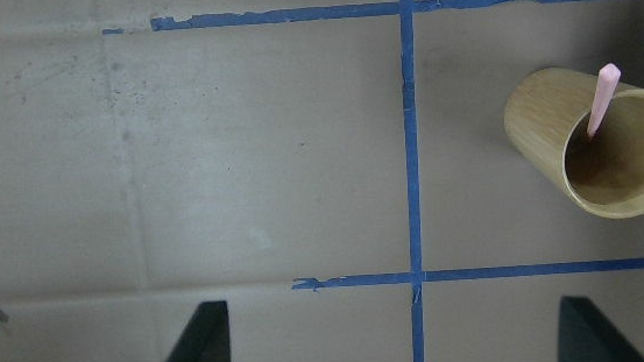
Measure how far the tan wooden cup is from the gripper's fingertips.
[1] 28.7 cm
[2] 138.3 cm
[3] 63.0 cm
[1]
